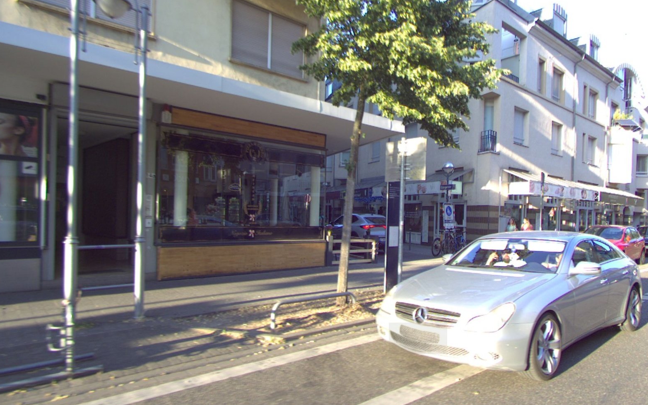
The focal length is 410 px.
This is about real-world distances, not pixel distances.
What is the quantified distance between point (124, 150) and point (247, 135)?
3455mm

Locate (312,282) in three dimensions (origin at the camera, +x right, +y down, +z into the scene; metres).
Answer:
(-0.26, 1.71, 9.10)

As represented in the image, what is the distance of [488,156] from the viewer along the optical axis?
684 inches

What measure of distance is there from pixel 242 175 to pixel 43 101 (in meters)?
12.1

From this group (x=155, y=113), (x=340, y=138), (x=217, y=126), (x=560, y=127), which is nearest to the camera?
(x=155, y=113)

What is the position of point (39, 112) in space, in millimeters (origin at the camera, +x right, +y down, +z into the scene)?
(-5085, -1536, 7578)

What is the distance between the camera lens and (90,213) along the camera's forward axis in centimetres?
1247

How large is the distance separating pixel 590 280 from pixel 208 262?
296 inches

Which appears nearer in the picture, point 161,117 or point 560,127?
point 161,117

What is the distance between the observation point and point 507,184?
18.0m

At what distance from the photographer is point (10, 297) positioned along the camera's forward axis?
687 cm

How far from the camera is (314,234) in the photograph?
11.4 meters

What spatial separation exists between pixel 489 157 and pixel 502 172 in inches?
40.0

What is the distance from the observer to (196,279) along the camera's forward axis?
8927 millimetres

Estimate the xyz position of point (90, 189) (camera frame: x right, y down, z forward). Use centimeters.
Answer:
(-693, -37, 1245)

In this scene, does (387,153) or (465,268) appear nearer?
(465,268)

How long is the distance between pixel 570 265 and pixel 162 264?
24.9ft

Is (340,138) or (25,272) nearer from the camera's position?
(25,272)

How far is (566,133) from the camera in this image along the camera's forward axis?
71.7ft

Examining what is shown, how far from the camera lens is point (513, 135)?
18.3 m

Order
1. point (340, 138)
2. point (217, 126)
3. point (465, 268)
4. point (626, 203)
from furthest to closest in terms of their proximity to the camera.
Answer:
point (626, 203) → point (340, 138) → point (217, 126) → point (465, 268)

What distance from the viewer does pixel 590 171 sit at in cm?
2403

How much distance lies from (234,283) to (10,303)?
3683mm
